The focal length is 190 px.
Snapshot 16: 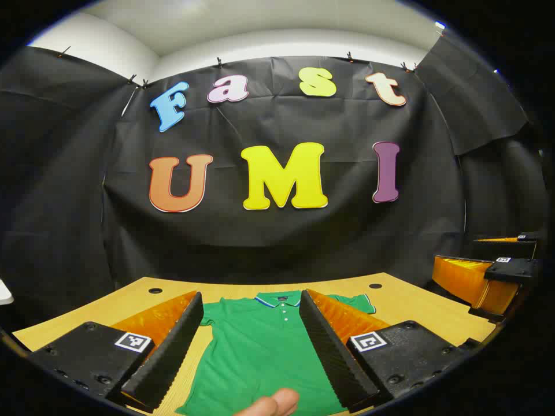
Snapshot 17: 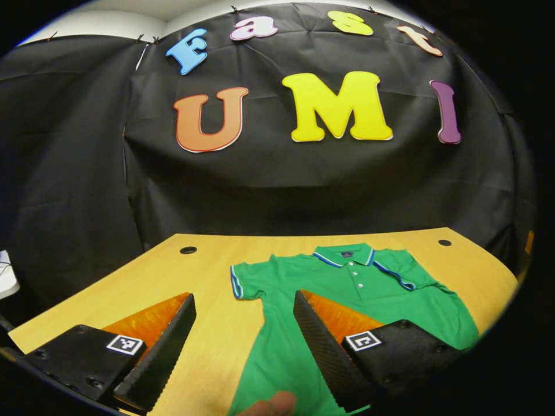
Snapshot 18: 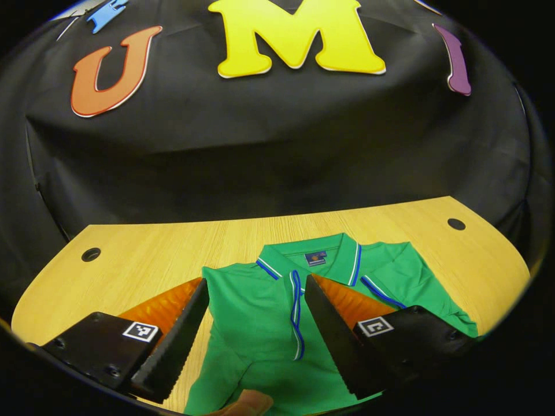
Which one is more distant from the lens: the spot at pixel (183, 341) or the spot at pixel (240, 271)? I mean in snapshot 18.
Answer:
spot at pixel (240, 271)
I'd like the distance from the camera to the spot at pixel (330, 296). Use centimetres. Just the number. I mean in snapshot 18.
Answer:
10.2
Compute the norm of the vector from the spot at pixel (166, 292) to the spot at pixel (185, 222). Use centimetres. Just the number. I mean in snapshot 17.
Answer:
42.4
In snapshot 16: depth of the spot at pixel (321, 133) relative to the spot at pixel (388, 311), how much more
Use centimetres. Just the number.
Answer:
35.6
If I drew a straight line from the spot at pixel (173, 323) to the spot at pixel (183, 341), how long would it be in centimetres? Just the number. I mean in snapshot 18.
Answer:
1.3
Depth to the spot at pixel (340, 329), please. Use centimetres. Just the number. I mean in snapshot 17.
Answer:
7.4
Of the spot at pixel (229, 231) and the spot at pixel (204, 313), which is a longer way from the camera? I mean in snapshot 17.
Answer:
spot at pixel (229, 231)
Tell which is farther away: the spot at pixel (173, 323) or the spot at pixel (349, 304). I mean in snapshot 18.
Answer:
spot at pixel (349, 304)
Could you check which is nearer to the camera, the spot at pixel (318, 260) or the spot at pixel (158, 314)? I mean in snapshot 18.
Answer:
spot at pixel (158, 314)
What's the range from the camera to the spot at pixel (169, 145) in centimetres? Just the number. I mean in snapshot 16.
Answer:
69.5
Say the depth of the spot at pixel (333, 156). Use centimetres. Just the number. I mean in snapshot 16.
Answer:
71.6
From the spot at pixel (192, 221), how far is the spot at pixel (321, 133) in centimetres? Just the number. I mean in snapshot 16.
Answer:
67.4
